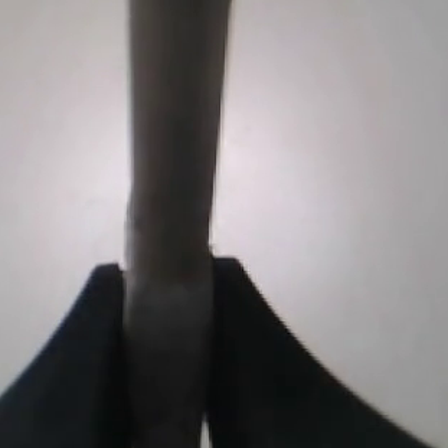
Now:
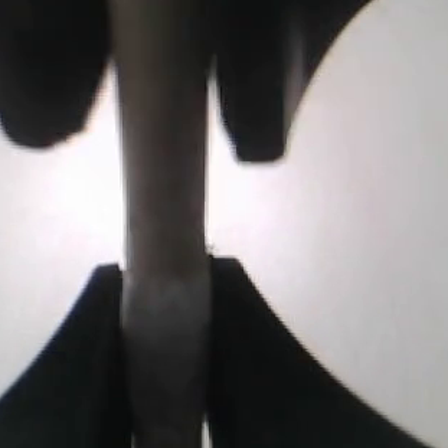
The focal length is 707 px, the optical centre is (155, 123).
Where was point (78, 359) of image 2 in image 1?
on the gripper
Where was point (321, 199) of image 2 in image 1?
[360, 191]
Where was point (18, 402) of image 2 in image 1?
on the gripper
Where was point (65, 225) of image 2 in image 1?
[110, 208]
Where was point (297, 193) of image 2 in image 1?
[335, 185]
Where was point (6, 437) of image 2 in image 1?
on the gripper
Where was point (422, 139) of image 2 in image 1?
out of view
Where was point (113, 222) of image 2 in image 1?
hidden
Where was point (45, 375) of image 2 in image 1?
on the gripper
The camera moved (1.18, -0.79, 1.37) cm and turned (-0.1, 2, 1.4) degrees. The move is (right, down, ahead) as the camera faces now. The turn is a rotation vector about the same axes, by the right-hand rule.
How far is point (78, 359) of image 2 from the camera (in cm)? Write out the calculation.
Match in image 1: it moves with the camera, so can't triangulate
Depth ≈ 8.5 cm
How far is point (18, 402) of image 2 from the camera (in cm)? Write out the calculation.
Match in image 1: it moves with the camera, so can't triangulate
Depth ≈ 7.7 cm
